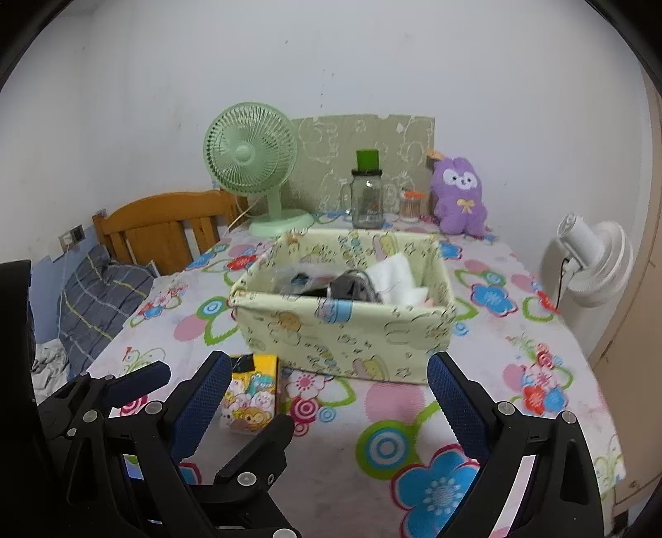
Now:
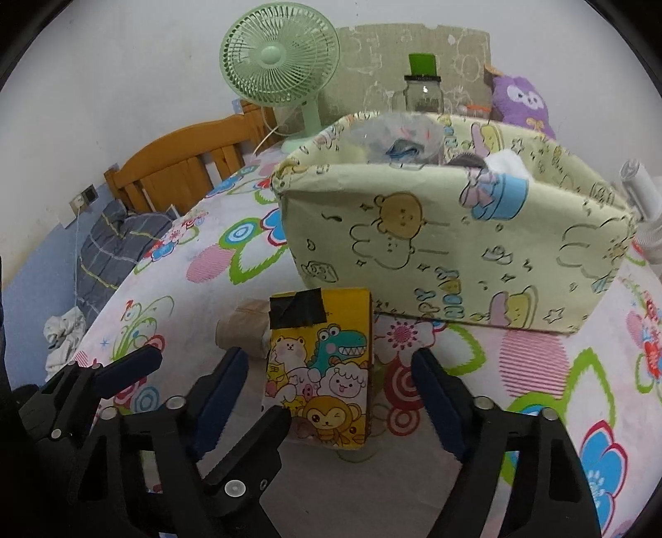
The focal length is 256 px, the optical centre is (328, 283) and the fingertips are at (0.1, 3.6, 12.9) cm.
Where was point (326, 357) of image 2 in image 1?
[254, 388]
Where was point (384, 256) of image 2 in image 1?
[287, 339]
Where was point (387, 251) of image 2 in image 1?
[288, 336]
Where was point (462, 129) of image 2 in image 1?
[366, 240]
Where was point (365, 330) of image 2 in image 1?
[273, 375]
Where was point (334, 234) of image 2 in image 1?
[260, 326]
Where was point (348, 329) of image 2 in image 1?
[265, 374]
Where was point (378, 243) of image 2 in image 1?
[282, 332]
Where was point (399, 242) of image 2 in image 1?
[292, 332]
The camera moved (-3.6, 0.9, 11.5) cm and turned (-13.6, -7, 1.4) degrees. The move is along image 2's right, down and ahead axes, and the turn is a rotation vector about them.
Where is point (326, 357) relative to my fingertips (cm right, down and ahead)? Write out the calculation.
In image 1: (254, 388)
Lens distortion: too large to triangulate
Depth by eye ≈ 10.9 cm
Right of the camera = (x - centre x) * depth / focal length = (326 - 328) * 10.9 / 256 = -0.1 cm
Down from the camera = (y - centre y) * depth / focal length = (357 - 283) * 10.9 / 256 = 3.2 cm
From the fingertips = (right, down, depth) - fingertips = (-0.1, 3.2, 10.9) - (0.1, 3.6, 12.9) = (-0.2, -0.4, -2.0) cm
Would the fingertips close on that exact spot? yes
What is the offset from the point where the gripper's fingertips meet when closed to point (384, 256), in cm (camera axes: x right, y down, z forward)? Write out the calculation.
In image 1: (287, 339)
Lens distortion: small
Without the rotation = (287, 339) rotated by (13.6, 7, -1.4) degrees = (320, 278)
Shift in x = 320 - 384 = -64 px
Pixels from centre = 320 - 328 = -8 px
Depth = (focal length * move right - pixels from centre * move ahead) / shift = (256 * (-3.6) - (-8) * 11.5) / (-64) = (-921.6 - (-92)) / (-64) = -829.6 / (-64) = 13.0 cm
Right of the camera = (x - centre x) * depth / focal length = (384 - 328) * 13.0 / 256 = 2.8 cm
Down from the camera = (y - centre y) * depth / focal length = (256 - 283) * 13.0 / 256 = -1.4 cm
From the fingertips = (right, down, depth) - fingertips = (2.8, -1.4, 13.0) - (0.1, 3.6, 12.9) = (2.7, -5.0, 0.1) cm
Would the fingertips close on that exact spot? no
